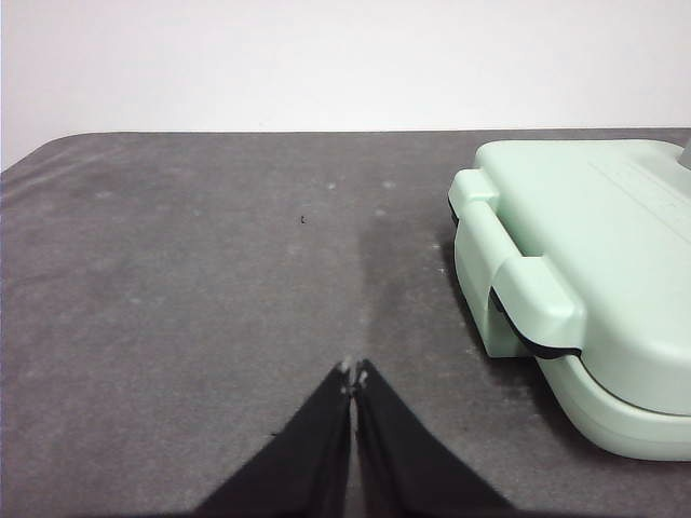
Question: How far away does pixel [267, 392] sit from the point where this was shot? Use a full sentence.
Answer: Pixel [267, 392] has a depth from the camera of 27.9 cm.

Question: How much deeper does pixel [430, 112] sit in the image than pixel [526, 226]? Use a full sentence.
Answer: Depth-wise, pixel [430, 112] exceeds pixel [526, 226] by 42.1 cm.

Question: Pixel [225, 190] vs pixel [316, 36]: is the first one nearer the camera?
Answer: yes

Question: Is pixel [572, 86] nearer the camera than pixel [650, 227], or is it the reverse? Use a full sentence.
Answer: Weighing pixel [572, 86] against pixel [650, 227] for camera distance, the nearer is pixel [650, 227].

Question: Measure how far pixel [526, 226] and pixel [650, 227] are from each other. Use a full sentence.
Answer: Pixel [526, 226] and pixel [650, 227] are 6.3 cm apart.

